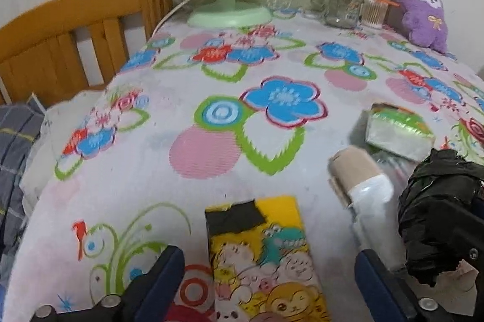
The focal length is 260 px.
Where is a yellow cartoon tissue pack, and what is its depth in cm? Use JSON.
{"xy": [269, 297], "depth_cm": 10.6}
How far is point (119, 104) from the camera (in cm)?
23.3
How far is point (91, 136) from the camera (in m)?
0.20
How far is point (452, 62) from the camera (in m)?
0.44
